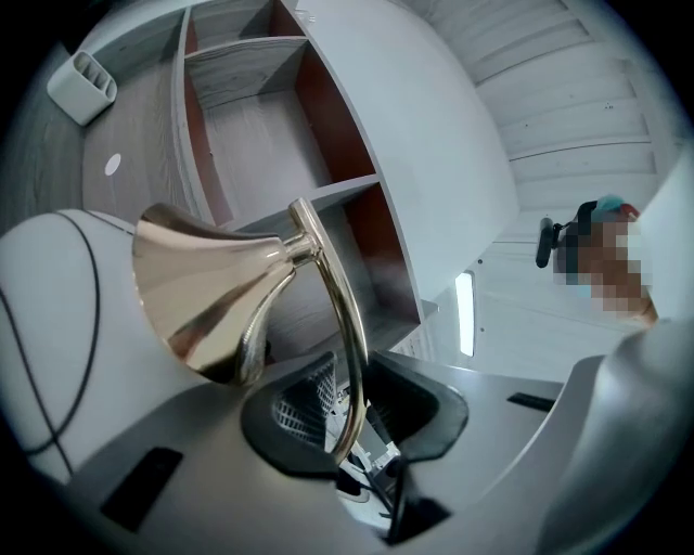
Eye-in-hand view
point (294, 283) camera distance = 12 inches.
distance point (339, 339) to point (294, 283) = 6 inches.
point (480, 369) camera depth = 83 inches.
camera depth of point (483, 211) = 24 inches.
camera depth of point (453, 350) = 96 inches.
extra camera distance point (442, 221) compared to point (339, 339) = 6 inches.
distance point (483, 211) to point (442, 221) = 14 inches.
